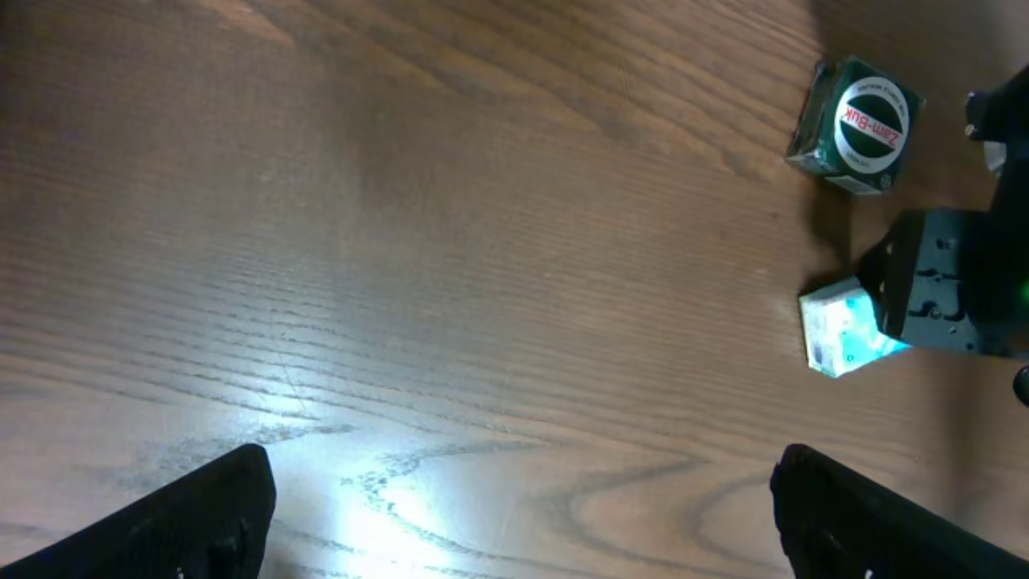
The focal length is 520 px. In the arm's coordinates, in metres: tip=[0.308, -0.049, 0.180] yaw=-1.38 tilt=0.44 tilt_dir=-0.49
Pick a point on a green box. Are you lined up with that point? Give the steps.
Green box: pixel (862, 110)
Where the gripper would land: (413, 313)
Offset right in the picture: about 0.261 m
Offset up in the picture: about 0.117 m
Picture right, in the arm's axes = (cos(yaw), sin(yaw)) = (cos(-1.38), sin(-1.38)) = (0.190, -0.982)
Picture up, in the arm's axes = (-sin(yaw), cos(yaw)) = (0.982, 0.190)
Move = offset right * picture right + offset up * picture up = 0.261 * (0.190, -0.982) + 0.117 * (0.982, 0.190) = (0.164, -0.234) m
New position = tip + move = (0.308, -0.049) + (0.164, -0.234) = (0.472, -0.283) m
Distance to move = sqrt(0.164^2 + (-0.234)^2) = 0.286 m
Lined up (within 0.02 m)? 0.286 >= 0.02, so no
